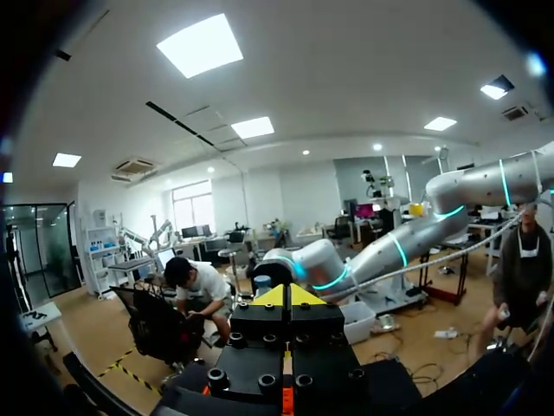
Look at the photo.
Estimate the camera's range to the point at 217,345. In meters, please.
Roughly 1.44 m.
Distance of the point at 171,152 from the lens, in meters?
Approximately 2.80 m.
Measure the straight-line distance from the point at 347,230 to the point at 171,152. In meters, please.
Somewhere around 4.35 m.
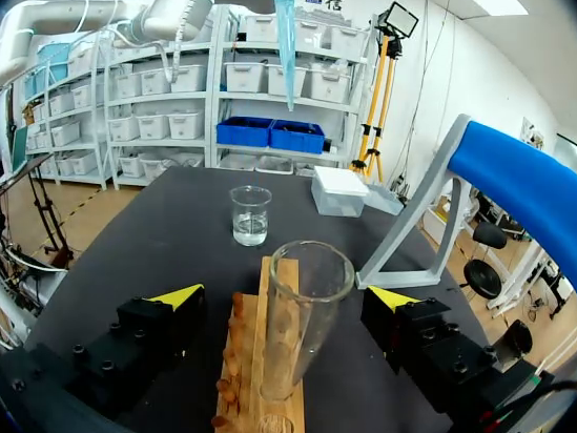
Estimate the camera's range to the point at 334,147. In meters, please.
Roughly 1.81 m.
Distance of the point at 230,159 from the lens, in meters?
Approximately 2.01 m.
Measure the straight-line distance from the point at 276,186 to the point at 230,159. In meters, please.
Somewhere around 1.60 m.
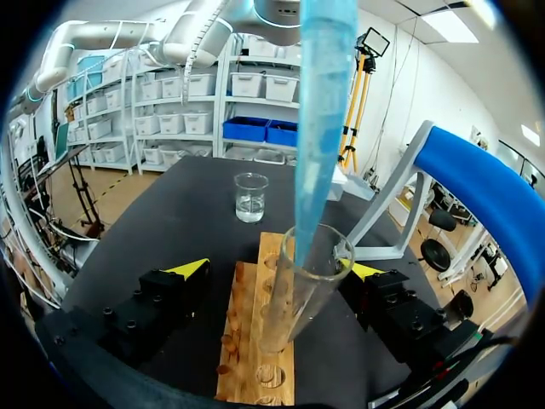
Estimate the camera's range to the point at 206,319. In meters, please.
Roughly 0.18 m.
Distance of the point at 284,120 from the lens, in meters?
Approximately 2.07 m.
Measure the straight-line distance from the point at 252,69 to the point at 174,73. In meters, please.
Somewhere around 1.05 m.
